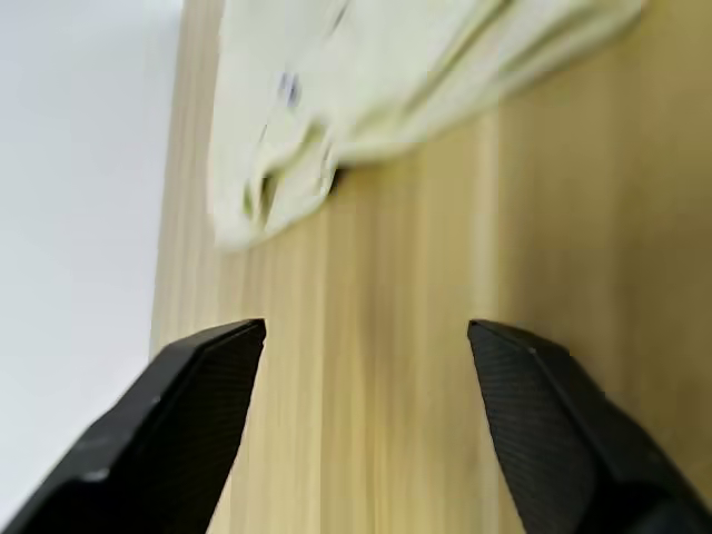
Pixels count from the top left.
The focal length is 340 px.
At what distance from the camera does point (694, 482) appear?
2.9 in

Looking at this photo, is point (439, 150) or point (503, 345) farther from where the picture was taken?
Point (439, 150)

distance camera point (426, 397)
4.9 in

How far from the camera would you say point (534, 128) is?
4.0 in

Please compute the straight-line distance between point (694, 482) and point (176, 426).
4.3 in

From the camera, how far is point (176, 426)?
2.3 in

